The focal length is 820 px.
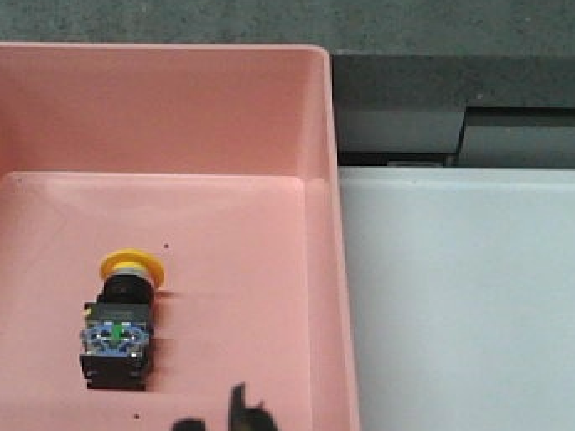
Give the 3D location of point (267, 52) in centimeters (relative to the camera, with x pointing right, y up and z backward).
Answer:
(-1.3, 10.4, -53.6)

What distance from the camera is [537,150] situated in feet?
2.025

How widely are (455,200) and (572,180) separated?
88 millimetres

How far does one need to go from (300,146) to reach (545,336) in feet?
0.662

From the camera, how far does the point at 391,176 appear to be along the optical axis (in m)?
0.603

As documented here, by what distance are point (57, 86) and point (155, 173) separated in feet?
0.303

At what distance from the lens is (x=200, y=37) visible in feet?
1.859

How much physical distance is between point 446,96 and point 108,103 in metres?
0.230

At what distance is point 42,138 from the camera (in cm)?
56.9

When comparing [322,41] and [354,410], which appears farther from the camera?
[322,41]

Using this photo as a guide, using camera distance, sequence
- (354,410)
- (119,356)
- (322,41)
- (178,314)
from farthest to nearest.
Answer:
(322,41)
(178,314)
(119,356)
(354,410)

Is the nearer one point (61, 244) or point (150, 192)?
point (61, 244)

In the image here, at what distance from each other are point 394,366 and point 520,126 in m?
0.224

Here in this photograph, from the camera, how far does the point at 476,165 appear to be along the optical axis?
0.626 metres

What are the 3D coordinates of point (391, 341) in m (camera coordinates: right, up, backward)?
(0.060, -0.073, -0.483)

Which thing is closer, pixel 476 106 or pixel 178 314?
pixel 178 314

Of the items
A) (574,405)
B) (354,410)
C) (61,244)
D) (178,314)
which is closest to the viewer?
(354,410)

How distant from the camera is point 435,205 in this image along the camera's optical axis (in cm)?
58.0

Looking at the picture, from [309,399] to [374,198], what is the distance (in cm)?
18.3

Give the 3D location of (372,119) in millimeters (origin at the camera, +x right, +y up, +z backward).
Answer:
(60, 68, -601)

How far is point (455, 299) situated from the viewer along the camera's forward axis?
0.511 m

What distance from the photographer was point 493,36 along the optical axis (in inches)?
22.77

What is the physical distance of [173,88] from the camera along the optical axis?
548mm
